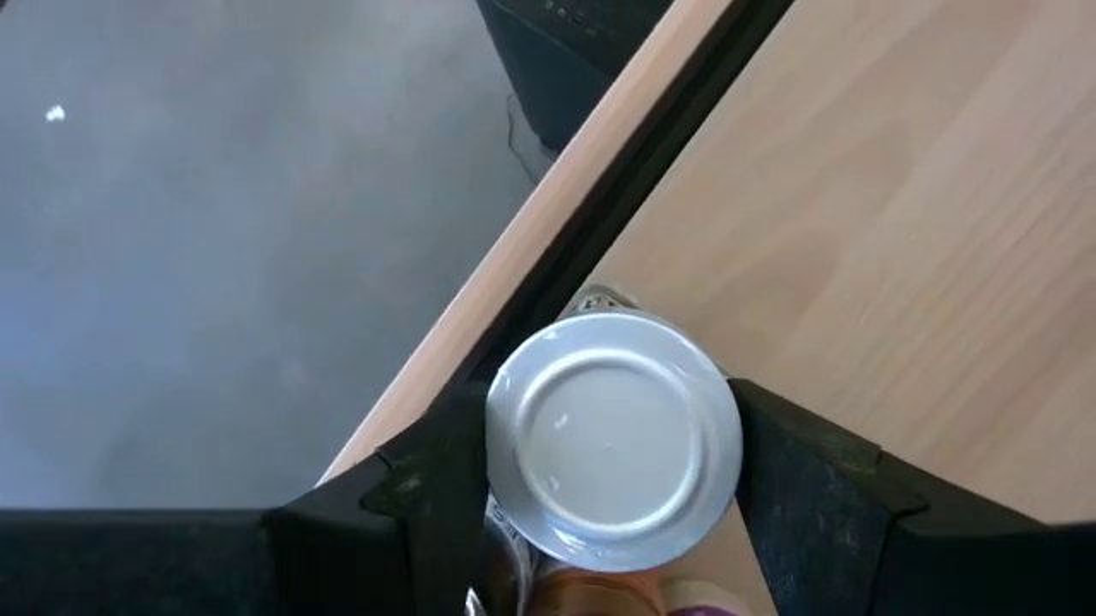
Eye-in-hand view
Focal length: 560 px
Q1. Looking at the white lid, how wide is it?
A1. 4.1 cm

